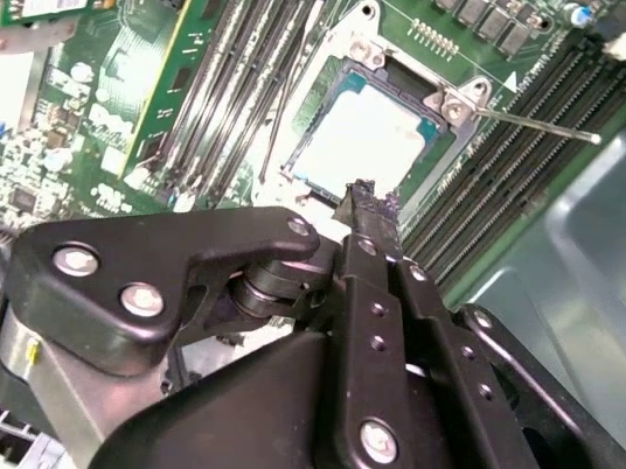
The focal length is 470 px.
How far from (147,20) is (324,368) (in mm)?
171

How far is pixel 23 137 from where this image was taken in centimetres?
22.1

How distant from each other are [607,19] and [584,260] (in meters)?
0.09

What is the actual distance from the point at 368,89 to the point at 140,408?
15.9cm

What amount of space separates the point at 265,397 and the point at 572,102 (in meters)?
0.19

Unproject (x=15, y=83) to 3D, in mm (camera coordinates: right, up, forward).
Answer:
(-125, 64, 199)

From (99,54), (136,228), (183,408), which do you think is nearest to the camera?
(183,408)

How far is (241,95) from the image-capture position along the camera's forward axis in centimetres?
20.0

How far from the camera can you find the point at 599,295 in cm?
16.8

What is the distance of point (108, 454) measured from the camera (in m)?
0.05

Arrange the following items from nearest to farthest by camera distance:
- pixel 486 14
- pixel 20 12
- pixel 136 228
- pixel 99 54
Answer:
pixel 136 228
pixel 20 12
pixel 486 14
pixel 99 54

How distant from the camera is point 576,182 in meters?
0.21

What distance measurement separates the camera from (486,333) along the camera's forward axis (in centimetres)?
11.0

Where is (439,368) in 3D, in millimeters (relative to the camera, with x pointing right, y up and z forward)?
(25, -26, 89)

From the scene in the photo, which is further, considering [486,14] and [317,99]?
[317,99]

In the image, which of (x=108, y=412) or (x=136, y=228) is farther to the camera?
(x=136, y=228)

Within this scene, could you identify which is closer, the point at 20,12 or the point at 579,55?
the point at 20,12

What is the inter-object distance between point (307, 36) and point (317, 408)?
0.16 m

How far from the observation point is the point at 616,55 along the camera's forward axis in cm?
16.8

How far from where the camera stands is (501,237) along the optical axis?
0.23m

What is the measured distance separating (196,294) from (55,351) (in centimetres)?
3.4

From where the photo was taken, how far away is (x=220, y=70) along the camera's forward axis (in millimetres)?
195

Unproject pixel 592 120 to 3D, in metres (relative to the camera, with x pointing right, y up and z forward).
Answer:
(0.119, 0.048, 0.194)
